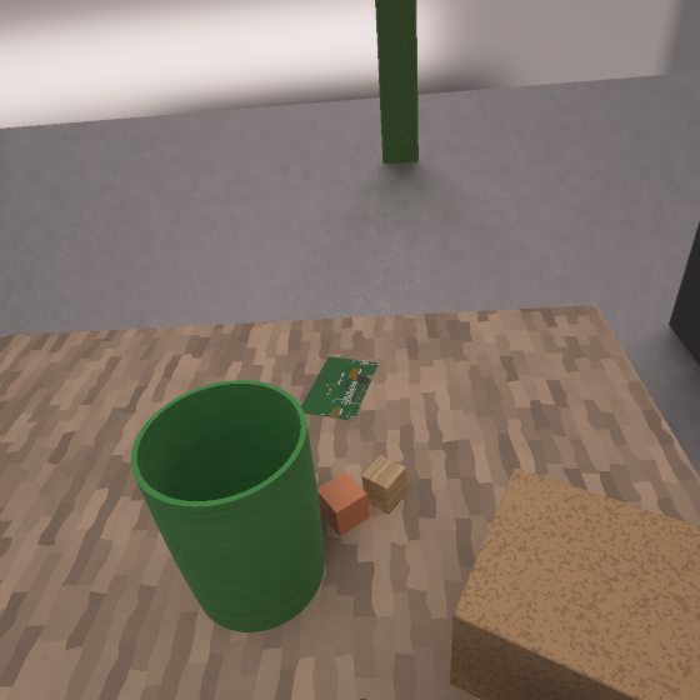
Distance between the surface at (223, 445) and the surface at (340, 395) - 6.8 inches
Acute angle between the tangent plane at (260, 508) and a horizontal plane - 90 degrees
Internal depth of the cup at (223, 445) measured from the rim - 5.0 inches
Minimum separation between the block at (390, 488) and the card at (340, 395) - 3.0 inches
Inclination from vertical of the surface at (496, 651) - 0 degrees
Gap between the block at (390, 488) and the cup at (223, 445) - 1.7 inches
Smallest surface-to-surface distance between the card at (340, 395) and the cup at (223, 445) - 4.4 inches
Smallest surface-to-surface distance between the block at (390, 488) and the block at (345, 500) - 0.2 inches
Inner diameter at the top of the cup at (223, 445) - 3.6 inches
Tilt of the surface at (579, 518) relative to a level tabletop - 0 degrees
